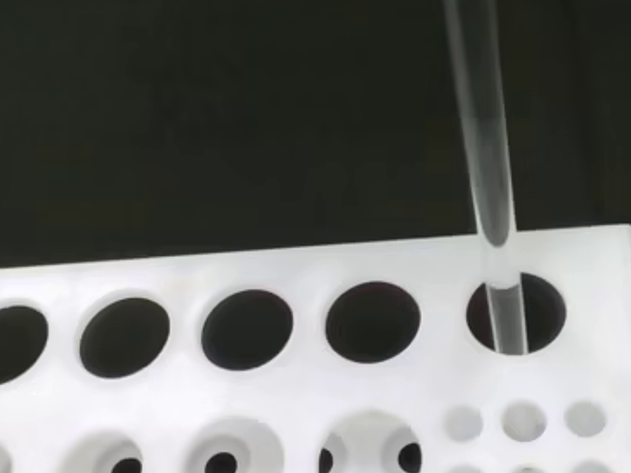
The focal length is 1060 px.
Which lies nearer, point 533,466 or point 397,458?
point 533,466

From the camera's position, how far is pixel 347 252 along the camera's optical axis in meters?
0.244

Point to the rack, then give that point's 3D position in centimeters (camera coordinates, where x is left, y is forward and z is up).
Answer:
(335, 404), at (-0.4, 22.4, -3.6)

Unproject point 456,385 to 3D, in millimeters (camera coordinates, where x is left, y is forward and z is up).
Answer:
(-30, 221, -31)

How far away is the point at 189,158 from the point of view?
0.387 m

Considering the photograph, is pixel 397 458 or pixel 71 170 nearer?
pixel 397 458

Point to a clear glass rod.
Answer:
(468,73)

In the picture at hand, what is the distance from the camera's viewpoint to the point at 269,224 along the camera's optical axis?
36.5 cm

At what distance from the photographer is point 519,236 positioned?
237 mm

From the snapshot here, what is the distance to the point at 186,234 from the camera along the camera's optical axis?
1.208 ft

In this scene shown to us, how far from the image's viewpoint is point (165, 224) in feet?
1.223

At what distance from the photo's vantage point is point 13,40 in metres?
0.438

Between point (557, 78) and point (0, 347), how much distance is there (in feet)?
0.701

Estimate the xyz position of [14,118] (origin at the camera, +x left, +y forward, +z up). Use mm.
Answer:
(115, 414, 45)

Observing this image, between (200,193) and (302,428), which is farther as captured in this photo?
(200,193)

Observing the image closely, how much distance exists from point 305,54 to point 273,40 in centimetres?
1.6

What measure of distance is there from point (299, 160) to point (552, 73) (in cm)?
9.7

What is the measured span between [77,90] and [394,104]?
125mm

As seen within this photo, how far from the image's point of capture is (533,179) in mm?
355
